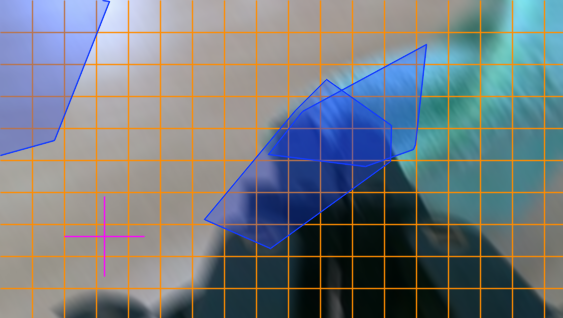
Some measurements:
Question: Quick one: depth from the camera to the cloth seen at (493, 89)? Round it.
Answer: 12 centimeters.

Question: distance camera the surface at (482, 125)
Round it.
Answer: 12 centimeters.

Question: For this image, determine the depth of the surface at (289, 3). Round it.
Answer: 34 centimeters.

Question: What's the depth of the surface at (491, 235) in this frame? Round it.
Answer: 24 centimeters.

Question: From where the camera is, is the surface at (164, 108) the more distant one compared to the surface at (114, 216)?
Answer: Yes.

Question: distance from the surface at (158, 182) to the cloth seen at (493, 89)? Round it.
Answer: 16 centimeters.

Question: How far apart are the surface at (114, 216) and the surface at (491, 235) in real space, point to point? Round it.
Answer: 18 centimeters.

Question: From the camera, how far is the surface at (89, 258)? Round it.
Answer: 21 centimeters.

